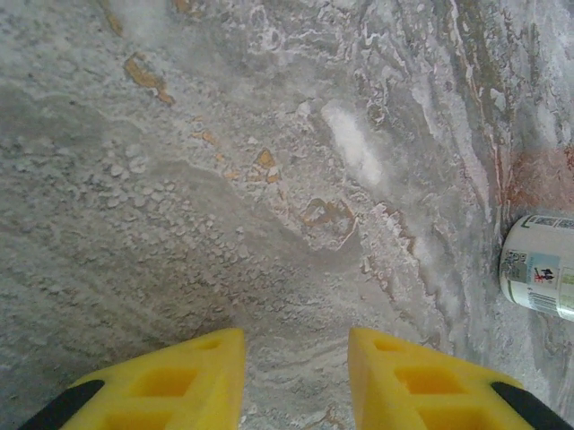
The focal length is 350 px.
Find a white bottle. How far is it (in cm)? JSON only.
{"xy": [536, 260], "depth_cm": 16.9}
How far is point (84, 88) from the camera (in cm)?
6.8
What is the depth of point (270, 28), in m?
0.09
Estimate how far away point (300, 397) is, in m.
0.11
